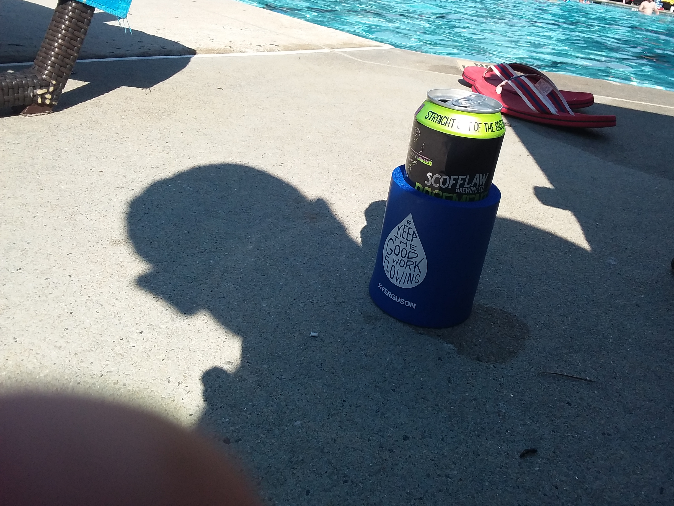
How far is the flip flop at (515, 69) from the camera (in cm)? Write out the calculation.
Opposite edges: (462, 71), (593, 97)
Actual size ≈ 29.2 cm
Size in pixels = √((593 − 462)² + (97 − 71)²) = 134 px
Focal length ≈ 580 px
Depth = focal length × actual size ÷ size in pixels = 580 × 29.2 ÷ 134 = 126.4 cm
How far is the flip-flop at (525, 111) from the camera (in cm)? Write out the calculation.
Opposite edges: (474, 82), (616, 118)
Actual size ≈ 27.9 cm
Size in pixels = √((616 − 474)² + (118 − 82)²) = 146 px
Depth = focal length × actual size ÷ size in pixels = 580 × 27.9 ÷ 146 = 110.8 cm
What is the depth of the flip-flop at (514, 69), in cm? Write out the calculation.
Opposite edges: (462, 70), (593, 96)
Actual size ≈ 29.2 cm
Size in pixels = √((593 − 462)² + (96 − 70)²) = 134 px
Depth = focal length × actual size ÷ size in pixels = 580 × 29.2 ÷ 134 = 126.4 cm
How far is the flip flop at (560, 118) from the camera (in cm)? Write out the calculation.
Opposite edges: (474, 83), (616, 122)
Actual size ≈ 28.2 cm
Size in pixels = √((616 − 474)² + (122 − 83)²) = 147 px
Depth = focal length × actual size ÷ size in pixels = 580 × 28.2 ÷ 147 = 111.3 cm
